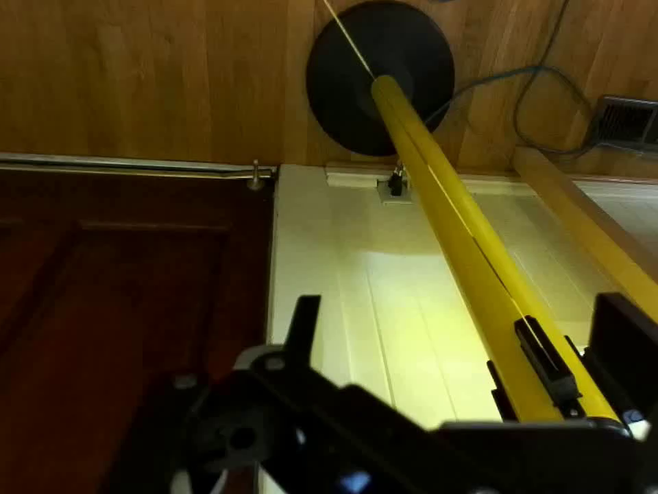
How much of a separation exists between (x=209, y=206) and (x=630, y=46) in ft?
3.345

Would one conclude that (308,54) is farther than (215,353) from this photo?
Yes

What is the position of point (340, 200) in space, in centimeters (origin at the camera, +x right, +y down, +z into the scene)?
(2.8, -10.3, 112.2)

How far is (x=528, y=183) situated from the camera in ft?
3.955

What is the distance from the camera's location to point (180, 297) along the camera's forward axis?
33.13 inches

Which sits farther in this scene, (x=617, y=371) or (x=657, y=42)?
(x=657, y=42)

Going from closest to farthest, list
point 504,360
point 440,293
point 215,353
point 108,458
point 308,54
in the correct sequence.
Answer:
point 504,360, point 108,458, point 215,353, point 440,293, point 308,54

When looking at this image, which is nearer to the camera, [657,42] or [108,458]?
[108,458]

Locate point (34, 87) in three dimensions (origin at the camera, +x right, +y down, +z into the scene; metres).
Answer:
(-0.603, -0.328, 1.083)

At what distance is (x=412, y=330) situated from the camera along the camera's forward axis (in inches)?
30.95

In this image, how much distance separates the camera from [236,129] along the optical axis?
45.32 inches

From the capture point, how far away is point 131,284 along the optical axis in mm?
859

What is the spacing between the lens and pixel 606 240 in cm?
91.1

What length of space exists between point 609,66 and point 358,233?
2.387 feet

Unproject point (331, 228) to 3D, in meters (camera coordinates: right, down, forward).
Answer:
(0.006, -0.037, 1.017)

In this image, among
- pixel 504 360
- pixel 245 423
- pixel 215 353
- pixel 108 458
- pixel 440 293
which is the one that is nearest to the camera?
pixel 245 423

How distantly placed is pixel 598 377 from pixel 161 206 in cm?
92.9

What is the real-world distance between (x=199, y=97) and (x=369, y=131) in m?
0.377

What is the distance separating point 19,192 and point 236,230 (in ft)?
1.473

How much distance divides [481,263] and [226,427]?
1.246 feet

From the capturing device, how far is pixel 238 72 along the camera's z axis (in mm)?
1082

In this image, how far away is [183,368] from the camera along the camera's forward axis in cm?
71.3

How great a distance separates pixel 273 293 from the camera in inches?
32.16
